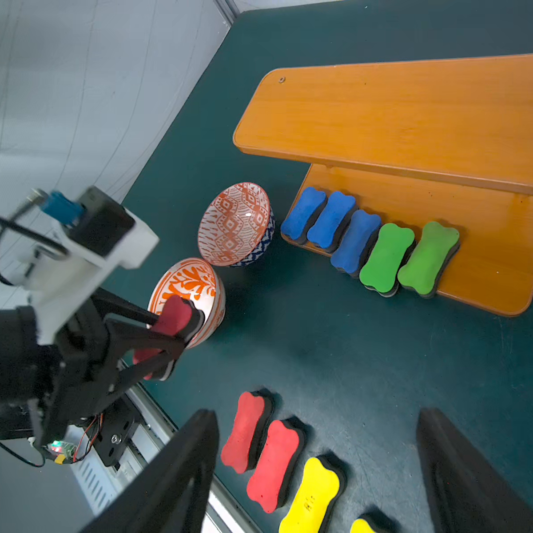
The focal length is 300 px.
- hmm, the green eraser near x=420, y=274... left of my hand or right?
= right
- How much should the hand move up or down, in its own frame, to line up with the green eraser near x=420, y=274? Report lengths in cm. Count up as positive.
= -5.8
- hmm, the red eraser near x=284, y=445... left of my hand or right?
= left
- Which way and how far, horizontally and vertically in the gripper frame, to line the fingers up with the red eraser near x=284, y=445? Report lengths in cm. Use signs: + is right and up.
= [-2.7, -20.4]
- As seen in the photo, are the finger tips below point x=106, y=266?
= yes
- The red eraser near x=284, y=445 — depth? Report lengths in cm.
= 30.5
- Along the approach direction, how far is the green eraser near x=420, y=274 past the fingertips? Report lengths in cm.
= 20.4
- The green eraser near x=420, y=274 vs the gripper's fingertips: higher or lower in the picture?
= higher
